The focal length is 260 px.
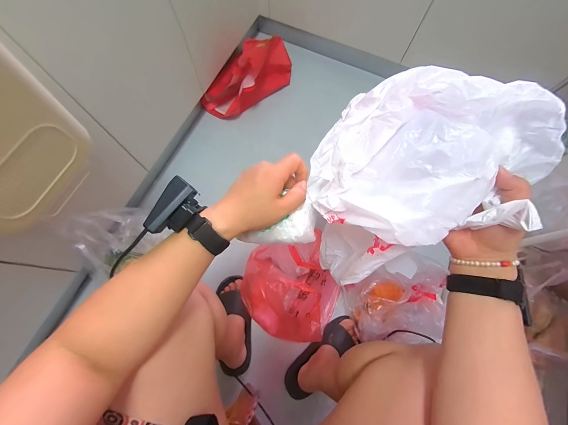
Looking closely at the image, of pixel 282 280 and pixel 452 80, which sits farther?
pixel 282 280

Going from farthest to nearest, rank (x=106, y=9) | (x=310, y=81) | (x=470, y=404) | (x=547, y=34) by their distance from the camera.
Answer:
(x=310, y=81) → (x=547, y=34) → (x=106, y=9) → (x=470, y=404)

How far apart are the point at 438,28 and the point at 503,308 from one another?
117.8 cm

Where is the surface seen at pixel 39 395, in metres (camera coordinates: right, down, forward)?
(-0.204, 0.153, 0.216)

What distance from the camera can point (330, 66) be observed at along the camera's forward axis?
1.257 meters

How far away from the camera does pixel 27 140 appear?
0.335 metres

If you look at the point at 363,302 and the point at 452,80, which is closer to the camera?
the point at 452,80

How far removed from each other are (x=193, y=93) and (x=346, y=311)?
893mm

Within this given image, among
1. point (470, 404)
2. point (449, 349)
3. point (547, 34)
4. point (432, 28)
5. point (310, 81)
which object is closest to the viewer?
point (470, 404)

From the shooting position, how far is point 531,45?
2.810 feet

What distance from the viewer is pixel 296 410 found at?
0.760m

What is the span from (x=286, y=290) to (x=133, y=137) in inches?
25.96

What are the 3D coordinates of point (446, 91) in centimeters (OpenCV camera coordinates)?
(17.2, -12.8, 27.2)

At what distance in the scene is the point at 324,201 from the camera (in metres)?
0.321

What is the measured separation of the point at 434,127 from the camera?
279 mm

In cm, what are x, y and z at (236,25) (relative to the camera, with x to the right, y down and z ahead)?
(-17.9, -70.3, 96.6)

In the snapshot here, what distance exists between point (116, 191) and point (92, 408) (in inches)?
24.35

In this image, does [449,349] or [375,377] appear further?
[375,377]

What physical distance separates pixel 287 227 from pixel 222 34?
907mm

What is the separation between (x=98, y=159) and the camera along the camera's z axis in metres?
0.661

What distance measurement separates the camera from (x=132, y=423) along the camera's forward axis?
1.083 feet

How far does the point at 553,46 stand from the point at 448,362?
108.8cm

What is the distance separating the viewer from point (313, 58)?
1231 mm
